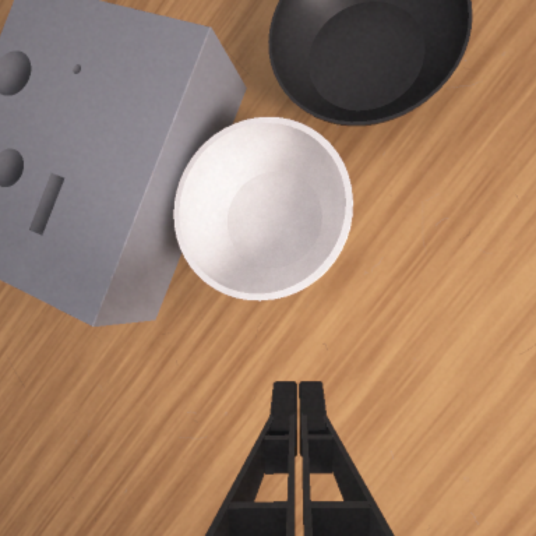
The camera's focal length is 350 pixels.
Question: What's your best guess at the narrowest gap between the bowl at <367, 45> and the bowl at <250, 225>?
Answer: 9 mm

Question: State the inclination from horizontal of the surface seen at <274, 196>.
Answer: 0°

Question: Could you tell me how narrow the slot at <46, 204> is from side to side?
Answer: 8 mm

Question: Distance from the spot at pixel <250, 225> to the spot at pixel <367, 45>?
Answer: 111 mm

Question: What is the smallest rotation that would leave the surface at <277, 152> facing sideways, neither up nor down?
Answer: 41°

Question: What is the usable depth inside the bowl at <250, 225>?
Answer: 25 mm

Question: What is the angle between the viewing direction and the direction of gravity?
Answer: 17°

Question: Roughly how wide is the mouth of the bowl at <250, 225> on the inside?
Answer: 78 mm

